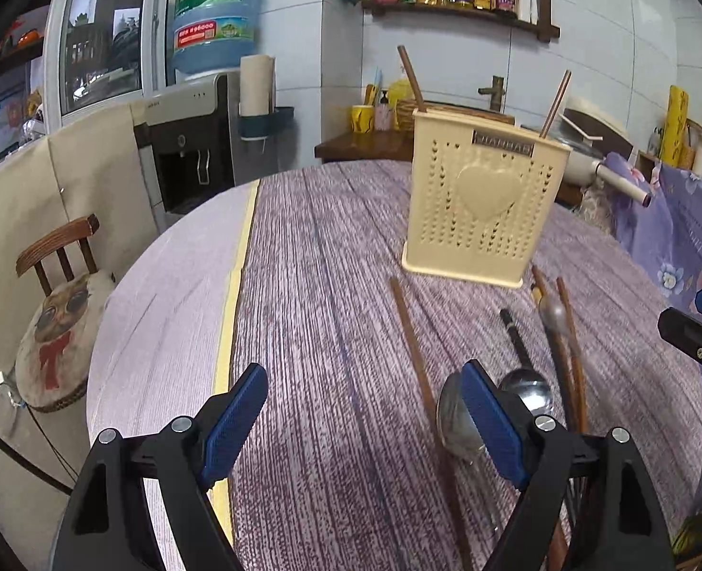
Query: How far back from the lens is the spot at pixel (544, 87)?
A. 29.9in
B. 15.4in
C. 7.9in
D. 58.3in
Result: A. 29.9in
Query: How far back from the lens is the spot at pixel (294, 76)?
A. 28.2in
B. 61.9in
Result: A. 28.2in
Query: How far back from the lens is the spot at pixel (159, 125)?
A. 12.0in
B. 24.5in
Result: B. 24.5in
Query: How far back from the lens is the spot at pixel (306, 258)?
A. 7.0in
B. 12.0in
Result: B. 12.0in
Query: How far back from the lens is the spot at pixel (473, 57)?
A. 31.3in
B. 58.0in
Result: A. 31.3in
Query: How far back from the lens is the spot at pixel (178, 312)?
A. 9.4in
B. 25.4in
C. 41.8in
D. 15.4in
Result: A. 9.4in
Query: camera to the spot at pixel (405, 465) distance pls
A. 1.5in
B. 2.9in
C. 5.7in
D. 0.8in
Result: C. 5.7in
